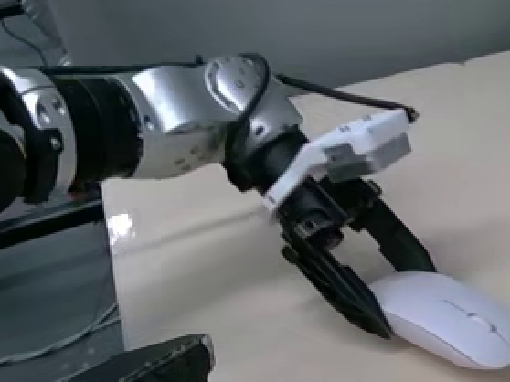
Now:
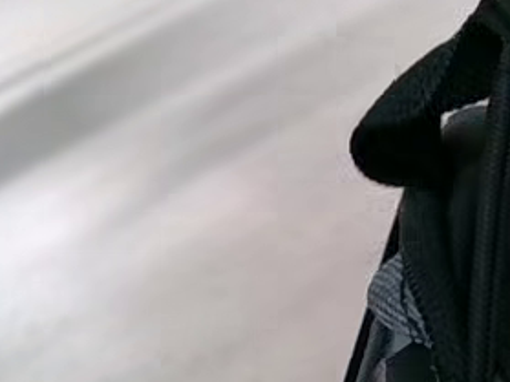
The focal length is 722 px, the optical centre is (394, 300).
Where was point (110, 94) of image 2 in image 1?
hidden
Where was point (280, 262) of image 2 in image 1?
out of view
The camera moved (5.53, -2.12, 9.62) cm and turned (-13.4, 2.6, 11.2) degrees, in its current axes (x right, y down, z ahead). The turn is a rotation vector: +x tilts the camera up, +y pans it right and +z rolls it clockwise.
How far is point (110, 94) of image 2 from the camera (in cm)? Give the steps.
In image 1: hidden, so can't triangulate
Depth by eye ≈ 38.0 cm
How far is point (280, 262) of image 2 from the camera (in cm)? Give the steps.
In image 1: out of view, so can't triangulate
Depth by eye ≈ 29.0 cm
